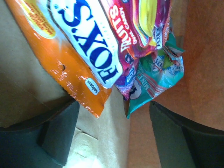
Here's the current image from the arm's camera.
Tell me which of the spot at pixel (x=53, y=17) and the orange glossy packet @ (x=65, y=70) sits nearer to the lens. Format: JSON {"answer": "spot at pixel (x=53, y=17)"}
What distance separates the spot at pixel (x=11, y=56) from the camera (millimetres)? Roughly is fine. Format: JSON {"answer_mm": 86}
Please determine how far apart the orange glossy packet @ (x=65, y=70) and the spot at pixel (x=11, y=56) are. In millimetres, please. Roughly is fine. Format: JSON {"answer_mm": 37}
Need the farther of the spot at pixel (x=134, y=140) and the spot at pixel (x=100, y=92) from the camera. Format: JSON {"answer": "spot at pixel (x=134, y=140)"}
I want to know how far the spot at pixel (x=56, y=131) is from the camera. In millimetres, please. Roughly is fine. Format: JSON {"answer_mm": 94}
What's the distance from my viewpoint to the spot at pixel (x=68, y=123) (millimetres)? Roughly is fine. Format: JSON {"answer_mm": 118}
